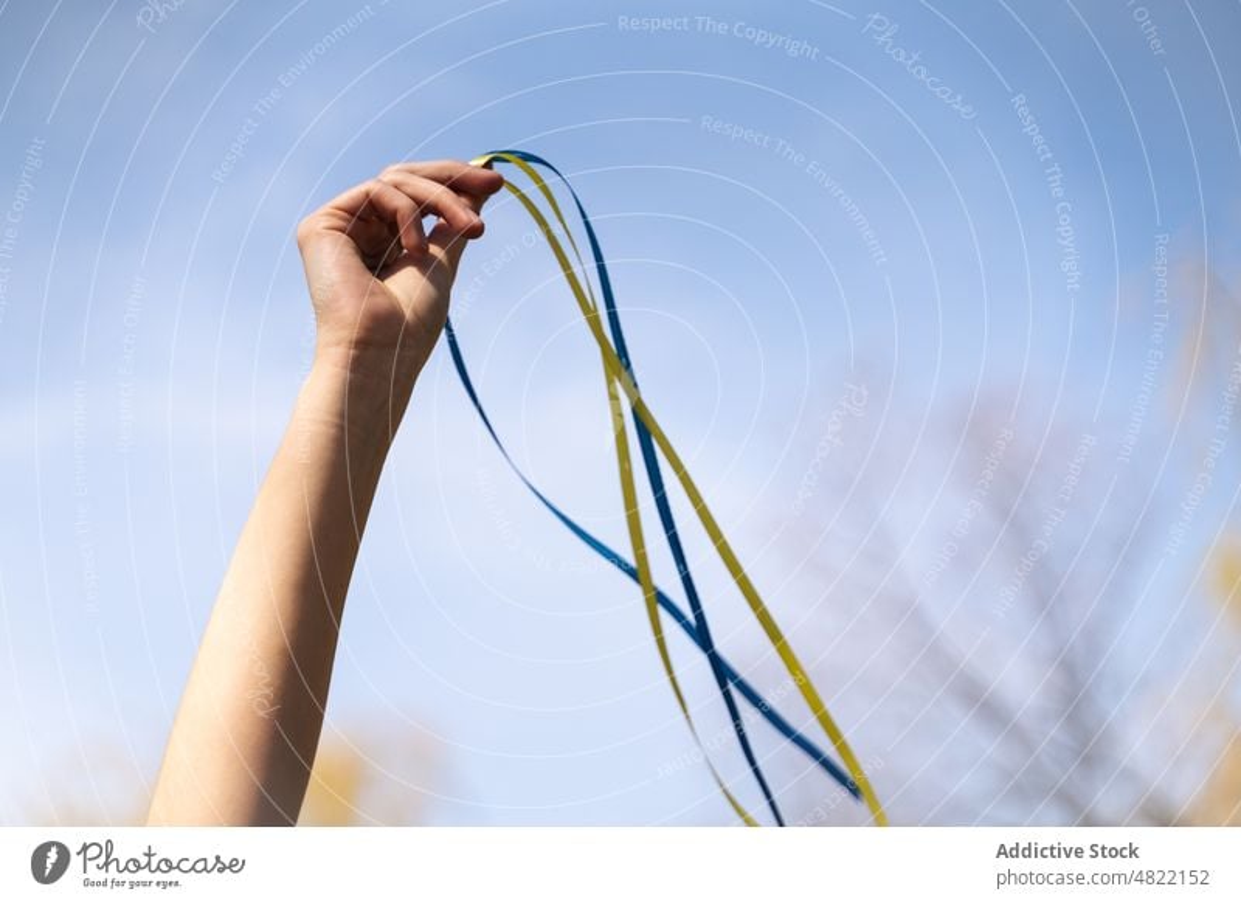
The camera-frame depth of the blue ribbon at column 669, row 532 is 1.39m.
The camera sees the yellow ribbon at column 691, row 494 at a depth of 1.40m.
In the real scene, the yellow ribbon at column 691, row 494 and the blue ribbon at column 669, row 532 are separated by 0.04m, point to point.
